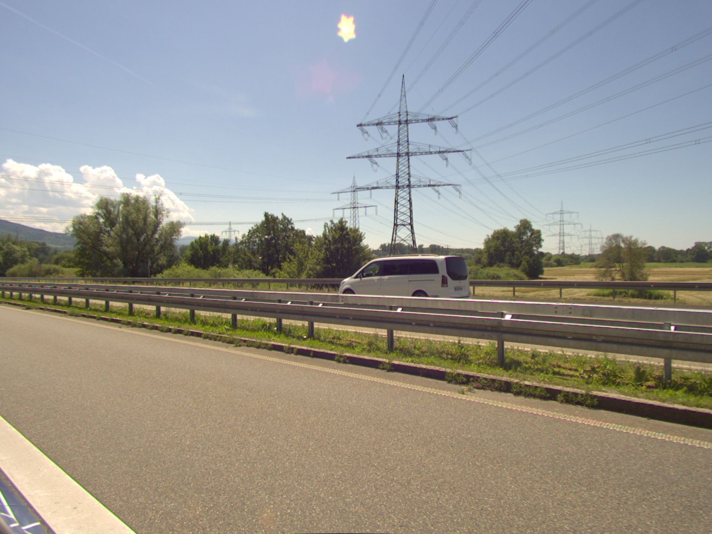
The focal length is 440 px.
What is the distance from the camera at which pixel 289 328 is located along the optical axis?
10.3m

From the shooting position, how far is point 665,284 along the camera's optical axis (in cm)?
1666

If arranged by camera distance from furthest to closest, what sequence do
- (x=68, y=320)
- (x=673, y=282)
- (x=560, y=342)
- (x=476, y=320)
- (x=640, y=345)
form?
(x=673, y=282), (x=68, y=320), (x=476, y=320), (x=560, y=342), (x=640, y=345)

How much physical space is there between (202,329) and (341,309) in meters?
3.79

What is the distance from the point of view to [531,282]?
13595mm

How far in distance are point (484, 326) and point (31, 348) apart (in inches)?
340

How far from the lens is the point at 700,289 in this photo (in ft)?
52.8

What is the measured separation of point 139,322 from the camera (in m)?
12.0

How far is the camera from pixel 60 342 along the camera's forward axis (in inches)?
374

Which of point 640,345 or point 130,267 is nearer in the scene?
point 640,345

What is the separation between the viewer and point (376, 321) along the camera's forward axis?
24.7 ft

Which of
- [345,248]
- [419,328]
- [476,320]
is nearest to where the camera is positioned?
[476,320]

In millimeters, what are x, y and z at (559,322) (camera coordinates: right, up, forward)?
(2853, -764, 6290)

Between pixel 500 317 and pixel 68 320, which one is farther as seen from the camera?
pixel 68 320

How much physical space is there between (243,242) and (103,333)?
218 feet

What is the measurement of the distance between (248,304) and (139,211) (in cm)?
7090

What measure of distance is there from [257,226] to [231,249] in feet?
23.8

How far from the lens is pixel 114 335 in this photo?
34.3 ft

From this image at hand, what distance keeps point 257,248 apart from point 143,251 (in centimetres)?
1982

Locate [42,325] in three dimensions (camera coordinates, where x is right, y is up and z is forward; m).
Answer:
(-9.17, -1.68, 12.81)

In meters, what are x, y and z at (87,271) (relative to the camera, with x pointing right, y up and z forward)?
(-47.15, -0.70, 77.00)

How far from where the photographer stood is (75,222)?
69.0 metres

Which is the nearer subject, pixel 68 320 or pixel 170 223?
pixel 68 320
